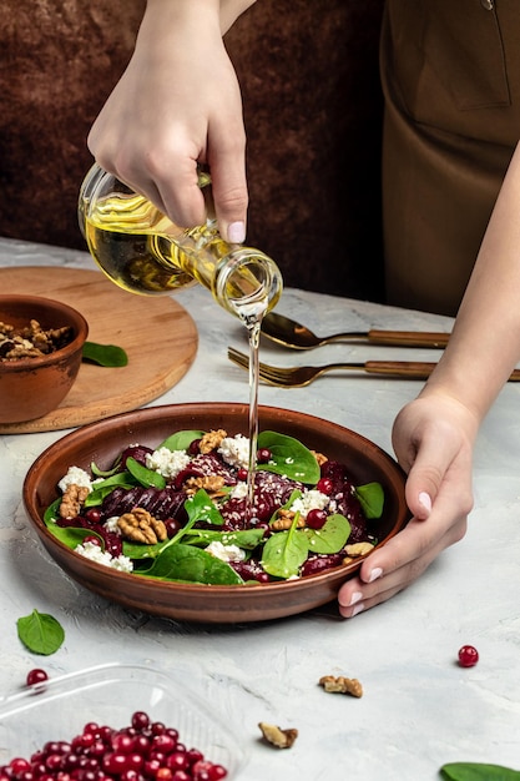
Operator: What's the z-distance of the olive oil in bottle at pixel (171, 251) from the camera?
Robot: Around 1.09 metres.
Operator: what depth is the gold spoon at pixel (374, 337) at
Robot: The gold spoon at pixel (374, 337) sits about 1.43 metres away.
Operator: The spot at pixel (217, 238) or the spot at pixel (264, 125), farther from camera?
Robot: It's the spot at pixel (264, 125).
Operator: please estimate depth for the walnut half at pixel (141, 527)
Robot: About 1.06 metres.
